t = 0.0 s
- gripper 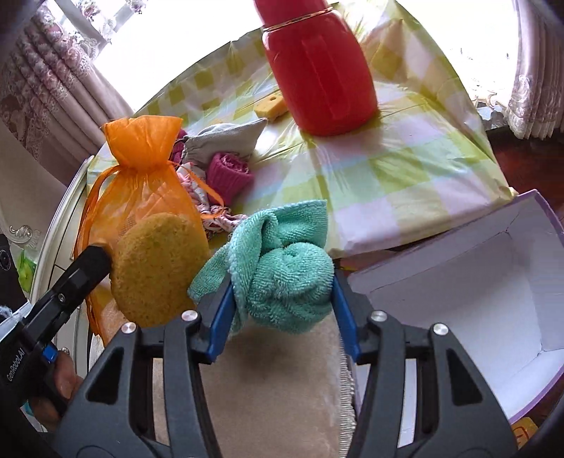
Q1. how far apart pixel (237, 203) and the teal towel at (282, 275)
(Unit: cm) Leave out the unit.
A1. 20.8

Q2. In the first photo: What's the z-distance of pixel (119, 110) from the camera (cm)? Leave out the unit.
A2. 54.4

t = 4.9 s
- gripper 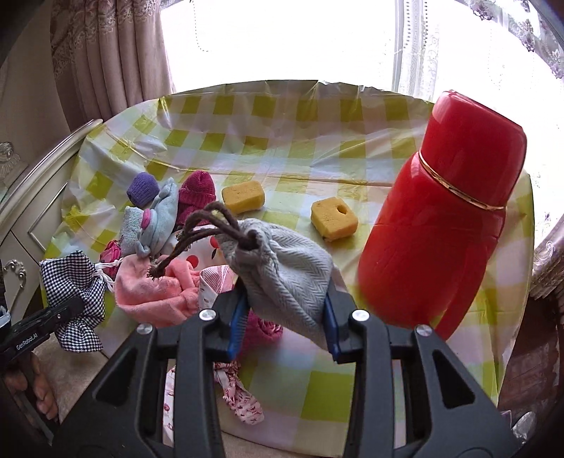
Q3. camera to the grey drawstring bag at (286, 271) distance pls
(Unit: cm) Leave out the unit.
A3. 9.8

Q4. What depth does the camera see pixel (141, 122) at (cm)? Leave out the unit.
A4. 45.7

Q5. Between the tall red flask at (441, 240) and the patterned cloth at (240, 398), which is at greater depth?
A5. patterned cloth

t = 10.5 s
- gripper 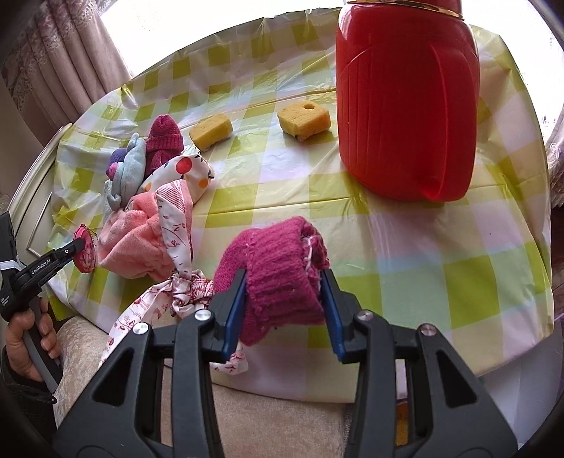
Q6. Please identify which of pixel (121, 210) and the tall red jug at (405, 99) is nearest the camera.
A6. tall red jug at (405, 99)

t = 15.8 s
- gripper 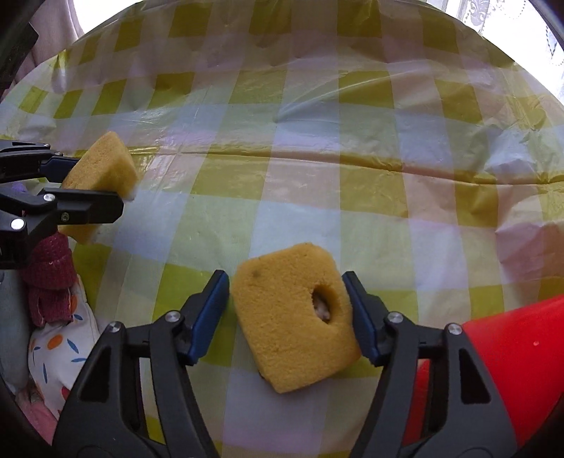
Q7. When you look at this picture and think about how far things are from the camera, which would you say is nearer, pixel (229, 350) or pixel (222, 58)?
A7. pixel (229, 350)

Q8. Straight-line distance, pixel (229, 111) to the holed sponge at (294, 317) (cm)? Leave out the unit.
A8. 19.3

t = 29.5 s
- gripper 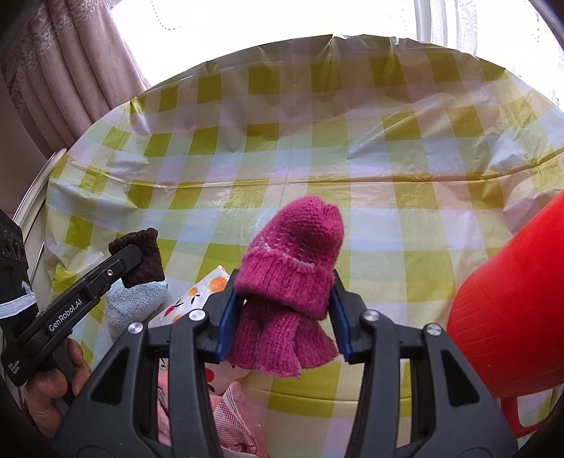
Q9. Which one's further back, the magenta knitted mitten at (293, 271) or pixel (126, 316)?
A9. pixel (126, 316)

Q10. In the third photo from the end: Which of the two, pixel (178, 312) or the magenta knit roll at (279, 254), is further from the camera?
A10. pixel (178, 312)

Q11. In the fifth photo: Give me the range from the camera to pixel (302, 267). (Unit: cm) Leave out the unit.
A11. 8.9

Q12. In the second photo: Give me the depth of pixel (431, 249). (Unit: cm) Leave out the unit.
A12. 13.5

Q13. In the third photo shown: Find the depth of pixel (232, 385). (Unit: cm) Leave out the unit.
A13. 12.9

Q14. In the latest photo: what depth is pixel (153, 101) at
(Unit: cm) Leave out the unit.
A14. 37.6

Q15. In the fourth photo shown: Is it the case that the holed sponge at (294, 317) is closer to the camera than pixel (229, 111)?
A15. Yes.

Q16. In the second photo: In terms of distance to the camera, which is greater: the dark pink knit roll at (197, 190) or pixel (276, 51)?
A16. pixel (276, 51)

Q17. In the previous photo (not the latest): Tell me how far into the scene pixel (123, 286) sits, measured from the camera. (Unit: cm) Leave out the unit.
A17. 11.5

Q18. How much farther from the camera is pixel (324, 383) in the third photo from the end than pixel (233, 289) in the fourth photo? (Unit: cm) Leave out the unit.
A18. 2.1

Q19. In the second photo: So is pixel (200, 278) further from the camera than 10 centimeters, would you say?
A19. Yes.

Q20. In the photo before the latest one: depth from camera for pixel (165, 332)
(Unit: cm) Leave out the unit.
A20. 6.3

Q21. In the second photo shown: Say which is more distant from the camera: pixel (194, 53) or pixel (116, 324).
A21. pixel (194, 53)

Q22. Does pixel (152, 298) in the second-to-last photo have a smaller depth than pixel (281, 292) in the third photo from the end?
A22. No.

